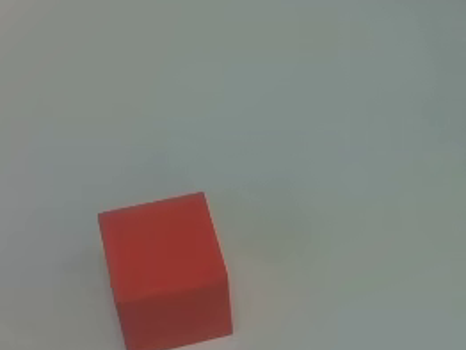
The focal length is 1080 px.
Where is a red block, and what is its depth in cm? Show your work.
Pixel: (162, 246)
Endpoints: (151, 203), (184, 345)
Apparent size = sqrt((184 - 151)^2 + (345 - 203)^2) = 146 px
Physical size ≈ 5.4 cm
Depth = focal length * physical size / apparent size = 1080 * 5.4 / 146 = 39.9 cm
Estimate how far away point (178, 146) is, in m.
0.466
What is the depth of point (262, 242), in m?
0.437
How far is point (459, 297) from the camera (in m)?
0.424
